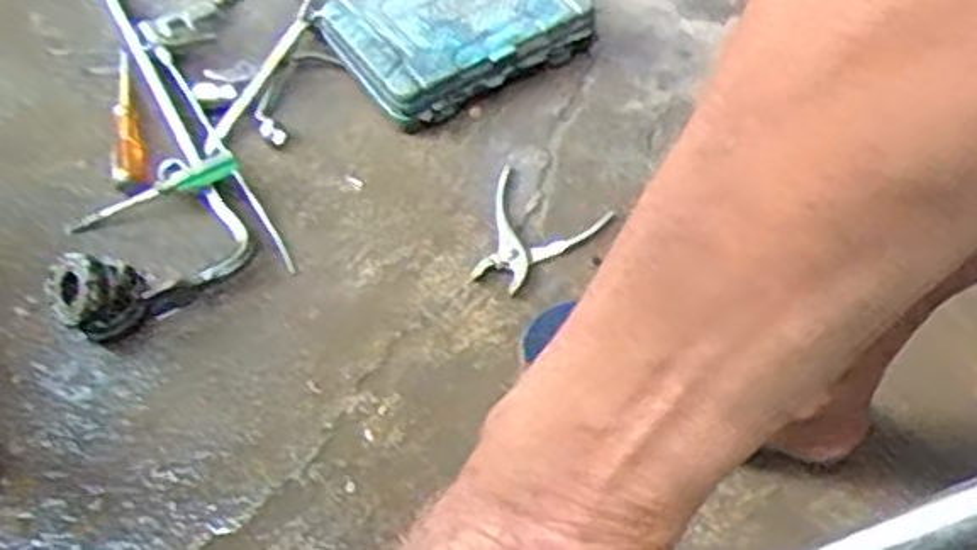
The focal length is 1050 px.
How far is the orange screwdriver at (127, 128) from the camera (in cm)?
106.3
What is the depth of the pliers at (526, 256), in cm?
96.4
